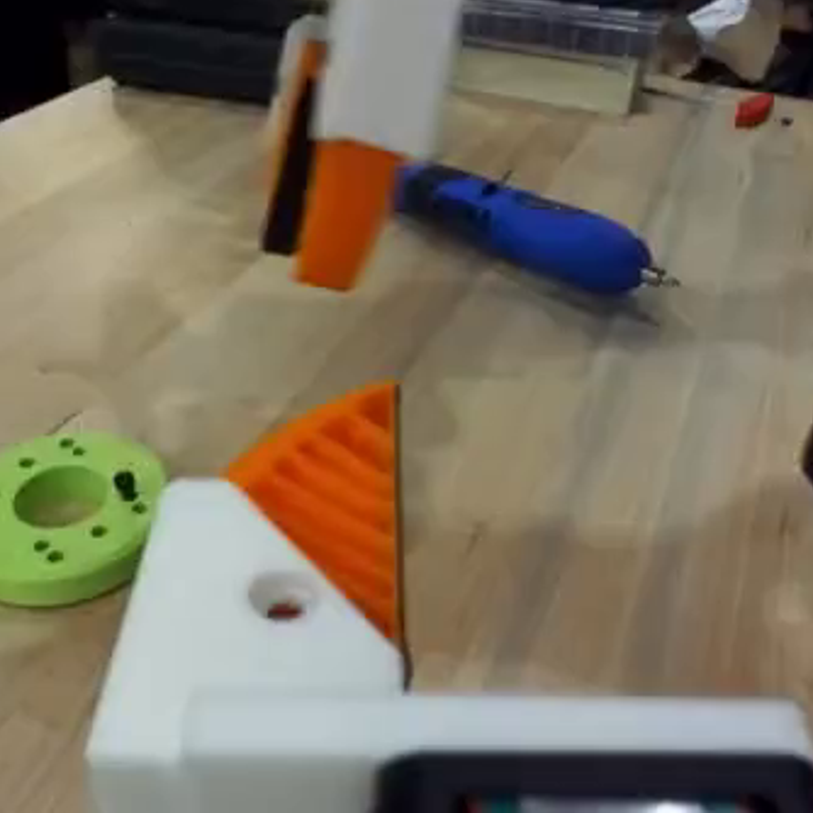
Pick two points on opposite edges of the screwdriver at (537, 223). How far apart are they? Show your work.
True size ≈ 4.3 cm
Edge pixels: (524, 265), (546, 200)
Apparent size = √((546 − 524)² + (265 − 200)²) = 69 px
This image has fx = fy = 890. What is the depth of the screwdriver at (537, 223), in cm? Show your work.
Depth = focal length × true size ÷ apparent size = 890 × 4.3 ÷ 69 = 55.5 cm
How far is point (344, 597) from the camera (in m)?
0.146
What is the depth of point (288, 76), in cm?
34.6
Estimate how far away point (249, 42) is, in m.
0.777
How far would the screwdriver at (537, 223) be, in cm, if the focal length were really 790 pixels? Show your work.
Depth = focal length × true size ÷ apparent size = 790 × 4.3 ÷ 69 = 49.2 cm
